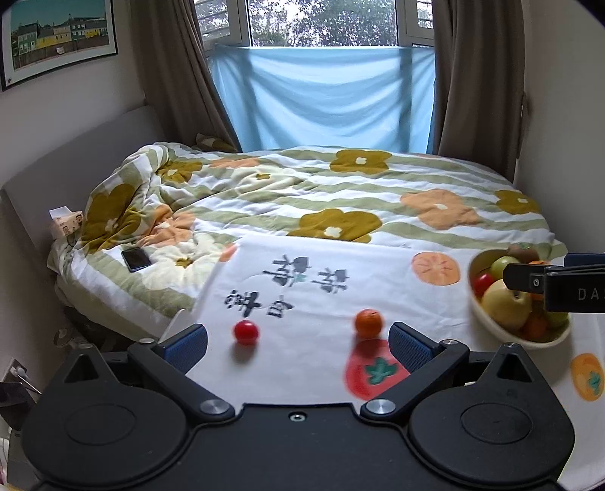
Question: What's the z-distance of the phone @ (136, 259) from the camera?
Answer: 80.7 cm

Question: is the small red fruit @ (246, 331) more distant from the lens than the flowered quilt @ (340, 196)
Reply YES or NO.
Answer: NO

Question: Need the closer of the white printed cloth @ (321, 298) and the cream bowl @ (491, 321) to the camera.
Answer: the cream bowl

